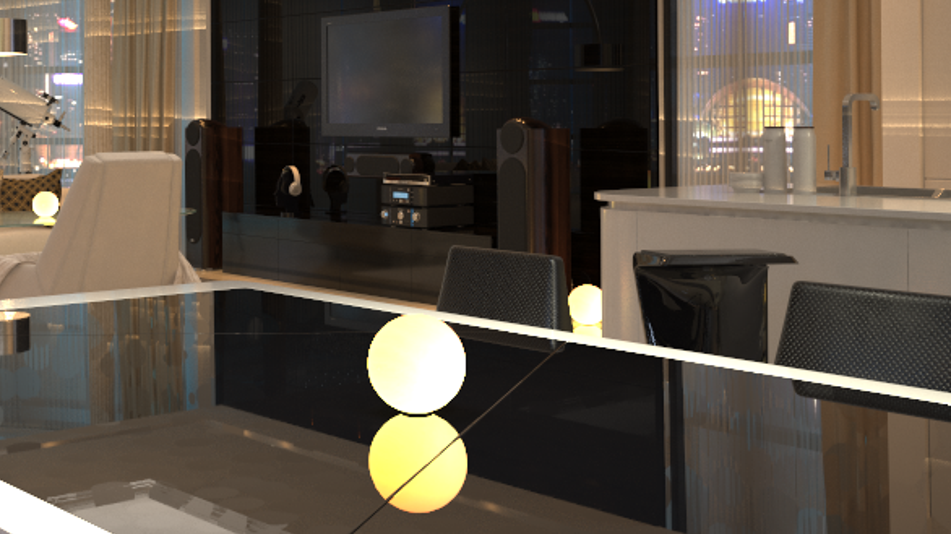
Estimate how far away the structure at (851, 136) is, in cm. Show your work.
Edge pixels: (858, 92), (847, 196)
True size ≈ 32.0 cm
Apparent size = √((858 − 847)² + (196 − 92)²) = 105 px
Focal length ≈ 1440 px
Depth = focal length × true size / apparent size = 1440 × 32.0 / 105 = 438.9 cm
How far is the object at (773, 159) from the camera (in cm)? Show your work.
Edge pixels: (775, 125), (775, 192)
True size ≈ 21.0 cm
Apparent size = 192 − 125 = 67 px
Depth = focal length × true size / apparent size = 1440 × 21.0 / 67 = 451.3 cm
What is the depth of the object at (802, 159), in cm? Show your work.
Edge pixels: (804, 125), (804, 193)
True size ≈ 21.0 cm
Apparent size = 193 − 125 = 68 px
Depth = focal length × true size / apparent size = 1440 × 21.0 / 68 = 444.7 cm
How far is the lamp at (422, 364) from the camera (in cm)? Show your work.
Edge pixels: (416, 312), (416, 415)
True size ≈ 13.1 cm
Apparent size = 415 − 312 = 103 px
Depth = focal length × true size / apparent size = 1440 × 13.1 / 103 = 183.1 cm
